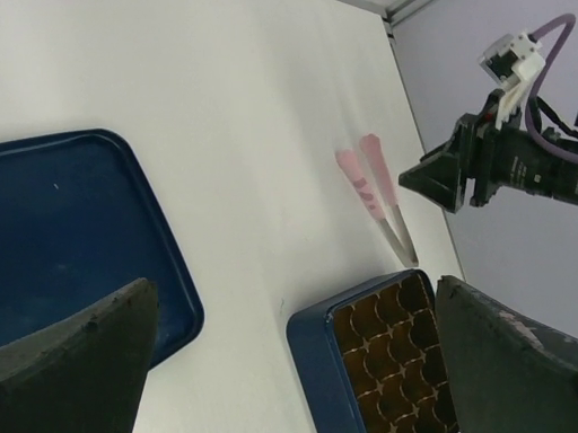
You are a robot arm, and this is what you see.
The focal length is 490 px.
Depth reading at the spot at 375,336?
A. 0.11 m B. 0.23 m C. 0.48 m
Answer: C.
The spot at 87,191 closer than the spot at 41,373?
A. Yes B. No
Answer: B.
What's nearer the camera in this picture, the spot at 73,404 or the spot at 75,141?
A. the spot at 75,141 B. the spot at 73,404
Answer: B.
camera to the spot at 489,59 distance pls
A. 0.27 m B. 0.17 m C. 0.11 m D. 0.42 m
Answer: D.
What's the camera depth reading for the spot at 324,320?
A. 0.79 m B. 0.44 m C. 0.14 m D. 0.24 m
Answer: B.
What's the spatial distance between the spot at 75,141 and the spot at 489,59?
A. 0.21 m B. 0.35 m C. 0.60 m D. 1.02 m
Answer: B.
